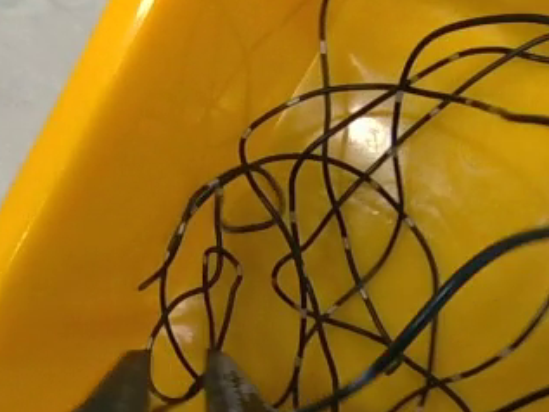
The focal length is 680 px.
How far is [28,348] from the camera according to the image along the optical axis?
13.9 centimetres

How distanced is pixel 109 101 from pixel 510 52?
99 mm

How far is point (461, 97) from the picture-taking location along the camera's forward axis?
0.173m

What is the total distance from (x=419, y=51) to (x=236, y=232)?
0.064m

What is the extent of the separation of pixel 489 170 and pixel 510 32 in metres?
0.032

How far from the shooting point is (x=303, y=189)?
0.183 metres

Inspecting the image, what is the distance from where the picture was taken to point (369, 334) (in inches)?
6.85

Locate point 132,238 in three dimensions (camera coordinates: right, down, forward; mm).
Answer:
(-32, 7, 152)

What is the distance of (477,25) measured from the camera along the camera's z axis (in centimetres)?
17.1

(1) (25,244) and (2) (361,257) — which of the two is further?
(2) (361,257)

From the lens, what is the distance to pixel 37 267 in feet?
0.415

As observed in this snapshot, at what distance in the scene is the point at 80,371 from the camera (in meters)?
0.157

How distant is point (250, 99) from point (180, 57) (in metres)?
0.037

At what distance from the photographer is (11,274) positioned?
0.121 meters

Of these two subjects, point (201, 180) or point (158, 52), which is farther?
point (201, 180)

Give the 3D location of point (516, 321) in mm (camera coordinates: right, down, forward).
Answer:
(57, 28, 167)

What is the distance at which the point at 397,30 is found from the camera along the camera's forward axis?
18.0 cm

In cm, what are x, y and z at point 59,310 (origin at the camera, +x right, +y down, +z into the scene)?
(-4.6, 2.2, 14.2)

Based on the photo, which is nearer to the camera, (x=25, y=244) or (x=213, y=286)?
(x=25, y=244)
